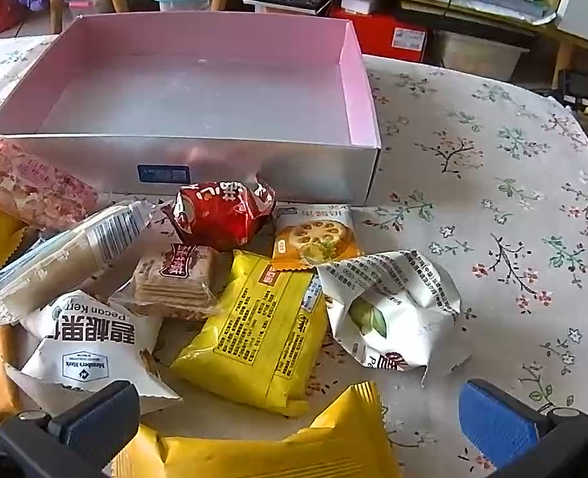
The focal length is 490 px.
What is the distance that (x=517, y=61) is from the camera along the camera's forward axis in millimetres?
1090

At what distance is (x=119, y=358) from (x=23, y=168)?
139 millimetres

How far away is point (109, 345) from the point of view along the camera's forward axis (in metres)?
0.18

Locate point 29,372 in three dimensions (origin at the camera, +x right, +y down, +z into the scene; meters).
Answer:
(-0.109, 0.053, 0.177)

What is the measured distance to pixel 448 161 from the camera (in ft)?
1.16

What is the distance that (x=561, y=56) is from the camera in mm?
1030

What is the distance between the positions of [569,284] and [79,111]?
0.38 metres

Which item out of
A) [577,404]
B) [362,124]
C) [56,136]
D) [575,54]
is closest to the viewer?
[577,404]

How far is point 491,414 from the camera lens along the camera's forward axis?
0.11 m

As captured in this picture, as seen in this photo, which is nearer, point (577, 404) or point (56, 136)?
point (577, 404)

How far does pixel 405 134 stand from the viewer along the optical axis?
14.66 inches

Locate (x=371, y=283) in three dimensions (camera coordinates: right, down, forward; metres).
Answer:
(0.033, 0.018, 0.205)

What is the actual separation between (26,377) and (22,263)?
0.06 metres

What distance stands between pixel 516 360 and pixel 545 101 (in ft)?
1.07

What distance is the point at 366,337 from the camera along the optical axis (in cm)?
21.1

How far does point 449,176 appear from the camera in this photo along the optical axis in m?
0.34

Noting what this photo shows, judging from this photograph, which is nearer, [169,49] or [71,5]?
[169,49]

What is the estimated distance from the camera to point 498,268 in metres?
0.29

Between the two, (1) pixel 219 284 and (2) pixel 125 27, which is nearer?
(1) pixel 219 284

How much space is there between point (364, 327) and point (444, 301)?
37 mm

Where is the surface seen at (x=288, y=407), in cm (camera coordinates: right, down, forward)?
(-0.2, 7.1, 20.2)

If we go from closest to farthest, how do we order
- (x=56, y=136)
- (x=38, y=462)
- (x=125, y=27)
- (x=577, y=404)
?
1. (x=38, y=462)
2. (x=577, y=404)
3. (x=56, y=136)
4. (x=125, y=27)

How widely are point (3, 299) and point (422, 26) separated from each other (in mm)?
1071
